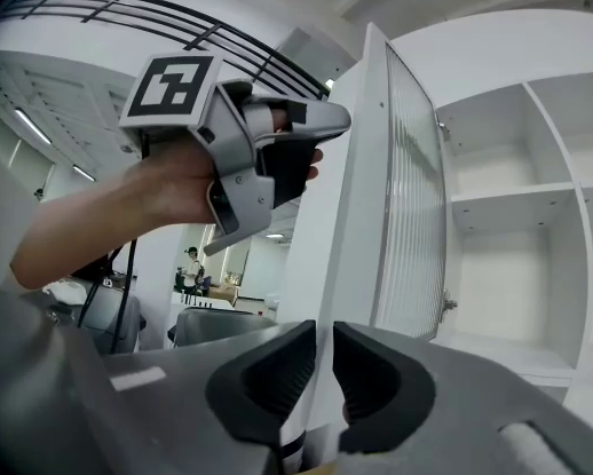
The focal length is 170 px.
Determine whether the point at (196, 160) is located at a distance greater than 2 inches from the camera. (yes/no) Yes
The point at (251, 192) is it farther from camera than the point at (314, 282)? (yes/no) No
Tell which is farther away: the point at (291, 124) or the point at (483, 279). point at (483, 279)
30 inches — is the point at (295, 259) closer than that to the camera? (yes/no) No
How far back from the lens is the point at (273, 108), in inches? 4.6
